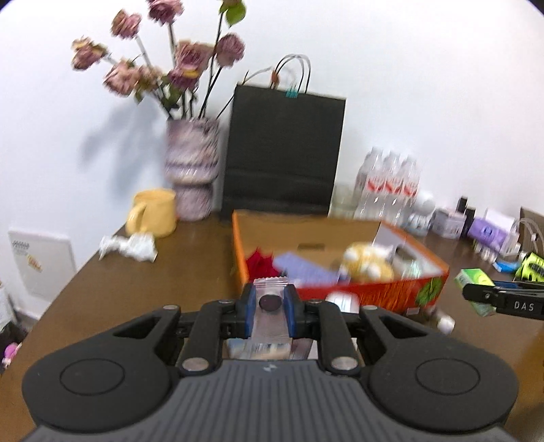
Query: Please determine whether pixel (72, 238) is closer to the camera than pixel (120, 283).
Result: no
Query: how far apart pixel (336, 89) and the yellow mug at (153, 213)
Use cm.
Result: 54.8 centimetres
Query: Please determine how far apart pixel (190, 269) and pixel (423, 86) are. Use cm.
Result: 80.9 centimetres
